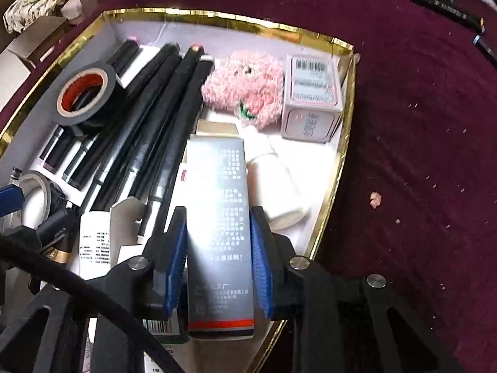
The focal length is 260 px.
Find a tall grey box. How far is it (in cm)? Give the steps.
Position in the image: (219, 201)
Opposite edges: (188, 238), (250, 235)
Size in pixels = sqrt((250 - 188)^2 + (238 - 235)^2) = 62 px
Actual size ≈ 2.4 cm
Distance = focal length * actual size / size in pixels = 260 * 2.4 / 62 = 10.1 cm
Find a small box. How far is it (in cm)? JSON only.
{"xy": [311, 96], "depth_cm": 14.3}
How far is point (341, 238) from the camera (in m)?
0.134
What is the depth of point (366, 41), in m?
0.204
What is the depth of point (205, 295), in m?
0.091
